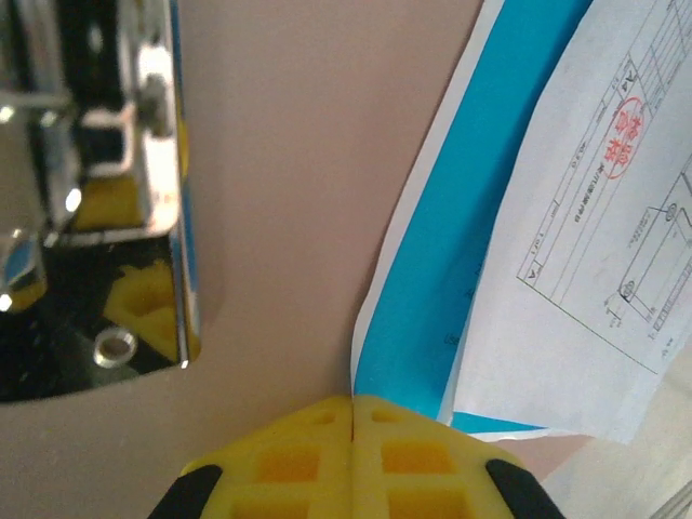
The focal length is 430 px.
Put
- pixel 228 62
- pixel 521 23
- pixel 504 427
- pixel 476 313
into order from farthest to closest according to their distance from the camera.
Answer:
pixel 504 427 > pixel 476 313 > pixel 521 23 > pixel 228 62

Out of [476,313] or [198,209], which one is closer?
[198,209]

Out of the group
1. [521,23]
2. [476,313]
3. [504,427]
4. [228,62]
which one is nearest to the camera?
[228,62]

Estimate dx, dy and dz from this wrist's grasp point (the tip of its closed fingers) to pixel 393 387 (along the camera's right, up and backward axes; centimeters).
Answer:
(1.0, 0.3, -1.3)

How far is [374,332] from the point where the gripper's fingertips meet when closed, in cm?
1.9

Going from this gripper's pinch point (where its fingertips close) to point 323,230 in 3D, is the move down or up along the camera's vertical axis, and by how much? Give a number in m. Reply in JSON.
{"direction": "up", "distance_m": 0.040}

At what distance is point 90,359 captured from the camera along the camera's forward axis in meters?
0.06

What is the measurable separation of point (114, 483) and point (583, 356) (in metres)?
0.16

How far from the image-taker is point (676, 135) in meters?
0.15

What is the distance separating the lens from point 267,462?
70mm

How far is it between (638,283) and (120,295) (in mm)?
190

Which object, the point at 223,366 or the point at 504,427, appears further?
the point at 504,427

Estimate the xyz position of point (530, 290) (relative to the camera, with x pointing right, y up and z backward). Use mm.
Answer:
(56, -10, -130)

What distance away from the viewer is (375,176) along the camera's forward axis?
8.3 centimetres

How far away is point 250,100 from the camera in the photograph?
0.07 m

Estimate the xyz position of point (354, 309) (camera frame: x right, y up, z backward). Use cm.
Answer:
(0.2, -1.1, -9.2)

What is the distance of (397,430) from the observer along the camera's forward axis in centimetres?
7.4

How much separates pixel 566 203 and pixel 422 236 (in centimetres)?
5.8

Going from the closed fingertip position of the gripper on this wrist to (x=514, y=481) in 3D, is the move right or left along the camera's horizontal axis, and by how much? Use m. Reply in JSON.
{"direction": "right", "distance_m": 0.022}

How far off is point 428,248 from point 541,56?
0.05 metres

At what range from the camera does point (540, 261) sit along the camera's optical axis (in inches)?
5.02

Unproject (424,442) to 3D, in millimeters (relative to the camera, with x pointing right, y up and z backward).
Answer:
(13, -31, -71)

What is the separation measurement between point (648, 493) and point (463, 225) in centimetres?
36.3

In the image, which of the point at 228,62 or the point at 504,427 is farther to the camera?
the point at 504,427

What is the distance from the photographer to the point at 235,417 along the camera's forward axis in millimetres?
83

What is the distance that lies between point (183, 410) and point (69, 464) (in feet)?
0.06

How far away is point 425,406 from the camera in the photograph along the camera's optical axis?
0.12 m
